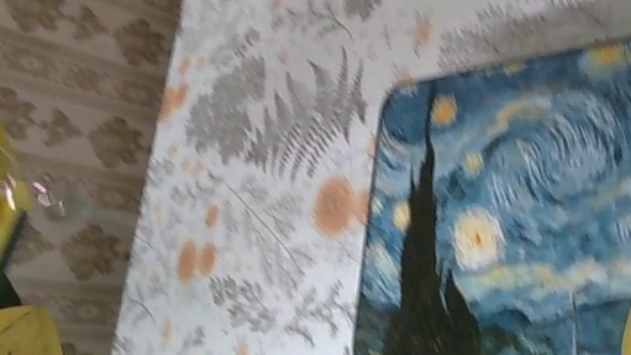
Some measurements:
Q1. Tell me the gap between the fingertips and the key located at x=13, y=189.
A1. 129 mm

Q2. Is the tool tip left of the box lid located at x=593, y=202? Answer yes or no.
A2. yes

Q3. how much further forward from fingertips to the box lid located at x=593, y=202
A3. 79 mm

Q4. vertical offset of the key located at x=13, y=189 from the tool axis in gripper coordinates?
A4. down: 24 mm

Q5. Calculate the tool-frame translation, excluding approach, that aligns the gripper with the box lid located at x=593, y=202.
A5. right: 81 mm; down: 29 mm

